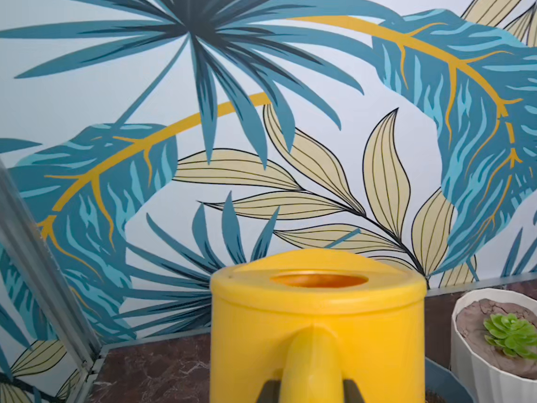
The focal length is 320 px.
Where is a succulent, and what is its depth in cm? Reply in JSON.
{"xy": [514, 334], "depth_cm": 35.2}
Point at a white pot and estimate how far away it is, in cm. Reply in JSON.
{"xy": [514, 398], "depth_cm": 32.8}
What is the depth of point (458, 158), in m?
0.478
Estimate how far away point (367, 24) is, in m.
0.394
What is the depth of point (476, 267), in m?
0.565
